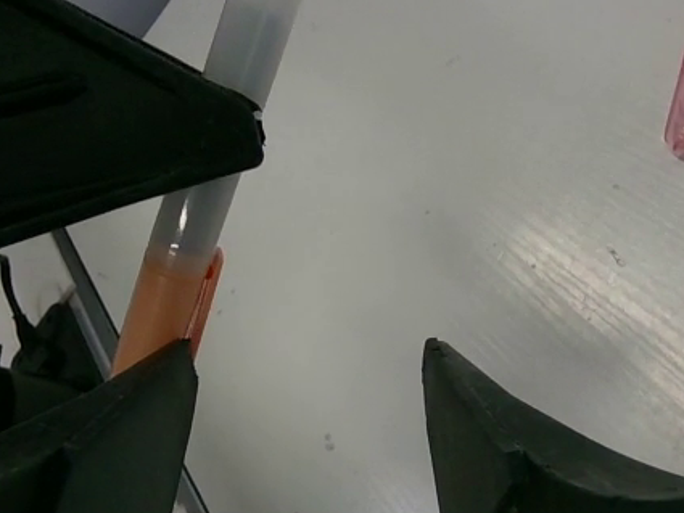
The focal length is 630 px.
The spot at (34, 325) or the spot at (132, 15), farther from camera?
the spot at (132, 15)
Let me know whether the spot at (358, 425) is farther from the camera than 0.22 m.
yes
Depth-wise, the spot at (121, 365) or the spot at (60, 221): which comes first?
the spot at (60, 221)
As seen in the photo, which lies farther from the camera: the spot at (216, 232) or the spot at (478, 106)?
the spot at (478, 106)
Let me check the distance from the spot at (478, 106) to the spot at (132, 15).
approx. 0.383 m
